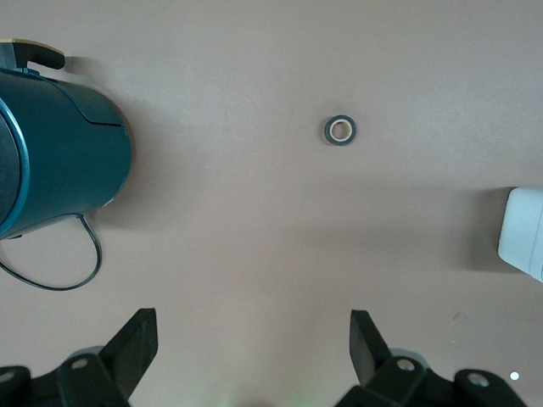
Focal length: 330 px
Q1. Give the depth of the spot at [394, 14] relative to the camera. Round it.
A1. The depth is 55 cm.

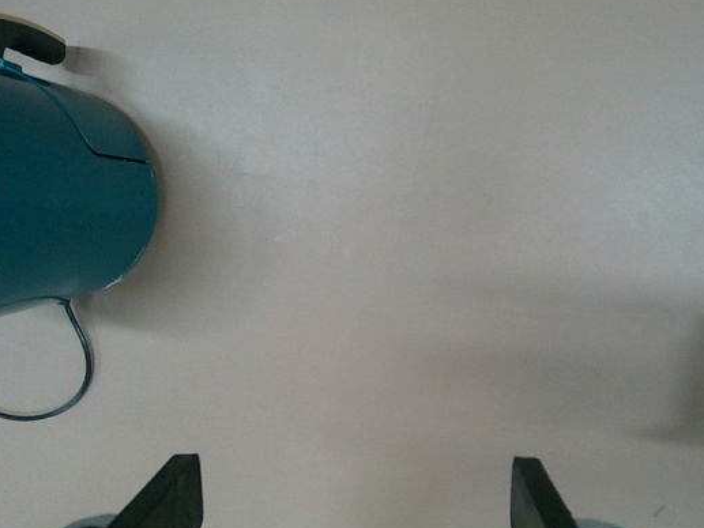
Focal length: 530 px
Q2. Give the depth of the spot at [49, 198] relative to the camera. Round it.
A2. The depth is 44 cm.

